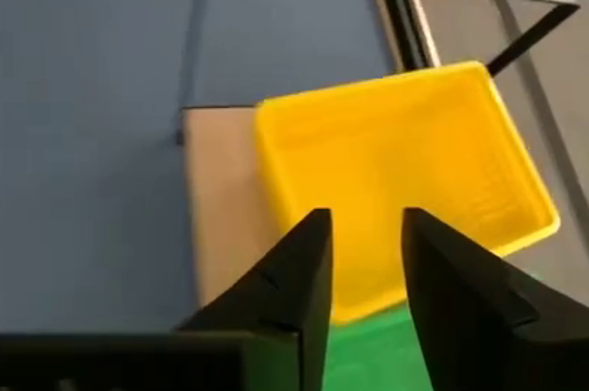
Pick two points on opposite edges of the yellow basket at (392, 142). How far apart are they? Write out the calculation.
Actual size: about 14.6 cm
Edge pixels: (280, 224), (511, 122)
Size in the image = sqrt((511 - 280)^2 + (224 - 122)^2) = 253 px
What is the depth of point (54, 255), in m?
0.28
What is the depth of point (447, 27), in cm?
157.3
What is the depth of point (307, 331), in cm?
6.3
